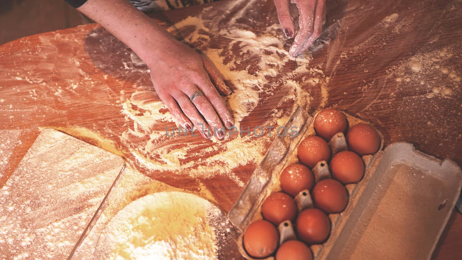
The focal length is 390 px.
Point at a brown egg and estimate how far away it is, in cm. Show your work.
Position in the image: (260, 239)
Edge pixels: (253, 256), (267, 221)
Apparent size = sqrt((267 - 253)^2 + (256 - 221)^2) = 38 px
True size: about 4.6 cm
Distance from the camera = focal length * true size / apparent size = 390 * 4.6 / 38 = 47.2 cm
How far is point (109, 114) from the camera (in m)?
0.66
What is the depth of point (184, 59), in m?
0.66
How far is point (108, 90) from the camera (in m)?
0.69
